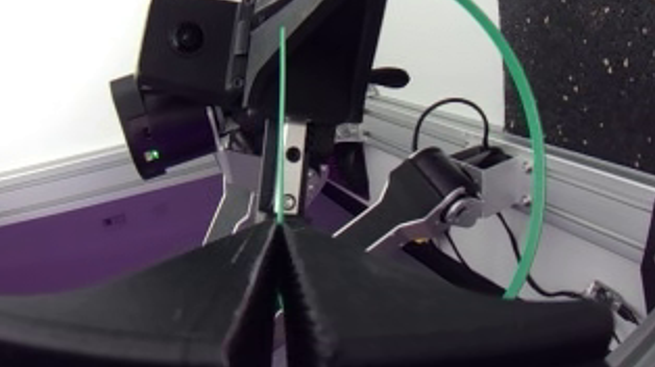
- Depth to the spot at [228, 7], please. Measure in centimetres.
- Approx. 21.0 centimetres
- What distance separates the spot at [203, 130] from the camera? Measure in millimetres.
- Approx. 281 millimetres
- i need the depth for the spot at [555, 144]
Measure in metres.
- Approx. 0.472 metres
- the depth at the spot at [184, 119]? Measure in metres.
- Approx. 0.276 metres
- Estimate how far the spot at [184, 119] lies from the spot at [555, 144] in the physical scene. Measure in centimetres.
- Approx. 38.8 centimetres
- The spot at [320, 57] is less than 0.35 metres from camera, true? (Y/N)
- Y
